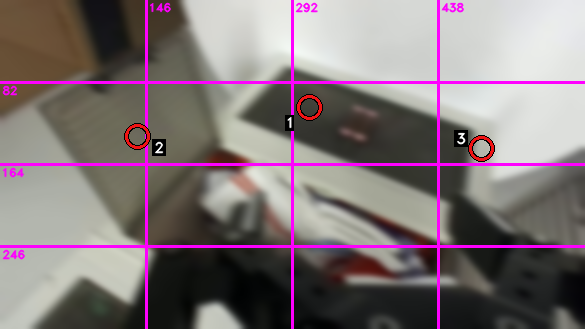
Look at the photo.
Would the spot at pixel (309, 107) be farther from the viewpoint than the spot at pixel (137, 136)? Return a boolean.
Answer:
True
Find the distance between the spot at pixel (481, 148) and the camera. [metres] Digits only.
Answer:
0.587
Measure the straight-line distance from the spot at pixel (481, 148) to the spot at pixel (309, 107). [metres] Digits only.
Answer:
0.314
